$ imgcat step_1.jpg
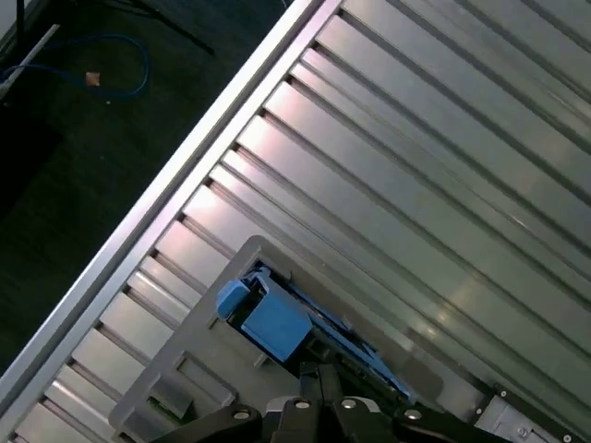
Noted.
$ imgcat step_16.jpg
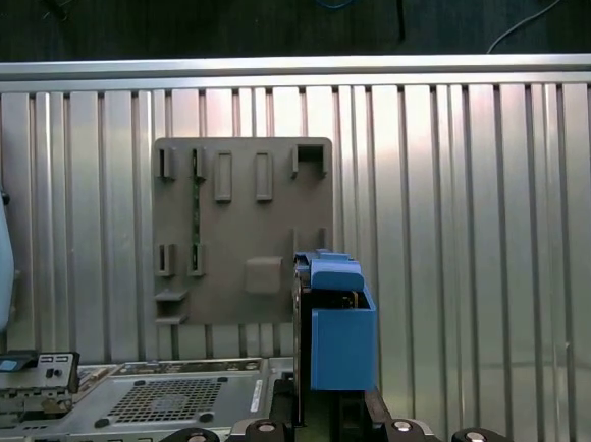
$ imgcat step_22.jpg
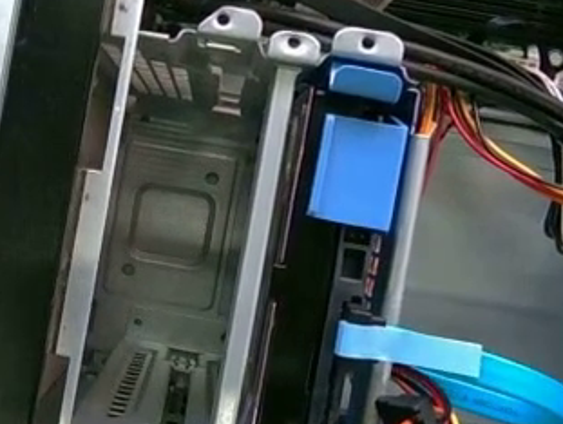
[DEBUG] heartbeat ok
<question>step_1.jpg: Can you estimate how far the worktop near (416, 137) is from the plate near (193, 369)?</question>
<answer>Around 11 inches.</answer>
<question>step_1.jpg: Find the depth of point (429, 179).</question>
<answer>Approximately 13 inches.</answer>
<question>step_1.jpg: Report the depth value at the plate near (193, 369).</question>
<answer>12 inches, roughly.</answer>
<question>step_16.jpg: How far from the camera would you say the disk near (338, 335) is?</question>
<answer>It's about 5 inches away.</answer>
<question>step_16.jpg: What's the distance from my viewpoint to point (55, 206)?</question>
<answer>I'd estimate 18 inches.</answer>
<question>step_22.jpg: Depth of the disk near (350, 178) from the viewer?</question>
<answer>Roughly 7 inches.</answer>
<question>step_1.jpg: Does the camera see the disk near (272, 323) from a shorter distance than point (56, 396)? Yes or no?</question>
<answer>Yes</answer>
